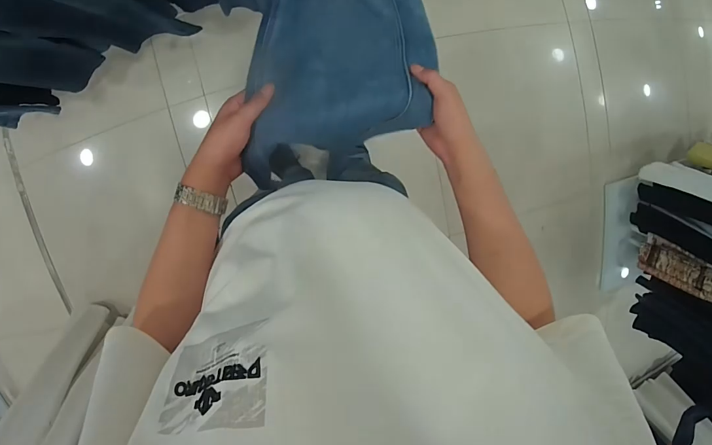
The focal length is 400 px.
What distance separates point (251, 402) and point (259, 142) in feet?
1.086

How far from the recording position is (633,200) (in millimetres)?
1500

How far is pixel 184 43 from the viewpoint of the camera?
1.262m

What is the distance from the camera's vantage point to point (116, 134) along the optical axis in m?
1.303

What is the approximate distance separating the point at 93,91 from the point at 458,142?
136.8cm

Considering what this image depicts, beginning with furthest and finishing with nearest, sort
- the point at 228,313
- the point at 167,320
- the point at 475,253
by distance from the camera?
the point at 475,253, the point at 167,320, the point at 228,313

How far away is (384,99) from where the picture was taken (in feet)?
1.582

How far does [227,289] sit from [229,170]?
185 millimetres

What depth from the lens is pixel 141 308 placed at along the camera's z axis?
0.393 m

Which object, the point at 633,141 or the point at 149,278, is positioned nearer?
the point at 149,278

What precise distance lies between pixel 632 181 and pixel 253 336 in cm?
176.6

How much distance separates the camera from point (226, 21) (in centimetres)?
127.0

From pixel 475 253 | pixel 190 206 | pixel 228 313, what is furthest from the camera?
pixel 475 253

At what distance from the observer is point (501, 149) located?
5.119 ft

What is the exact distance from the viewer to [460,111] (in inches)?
18.83

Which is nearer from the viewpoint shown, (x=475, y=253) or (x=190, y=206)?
(x=190, y=206)

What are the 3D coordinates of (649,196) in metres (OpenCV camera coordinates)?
(1.349, -0.099, 1.464)

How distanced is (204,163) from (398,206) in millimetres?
232

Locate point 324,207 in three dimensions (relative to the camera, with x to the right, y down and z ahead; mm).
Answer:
(-31, -14, 390)

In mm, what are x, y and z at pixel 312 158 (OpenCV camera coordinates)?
(-159, -237, 1456)

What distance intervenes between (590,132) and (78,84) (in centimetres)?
206.3

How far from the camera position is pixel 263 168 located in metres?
0.504
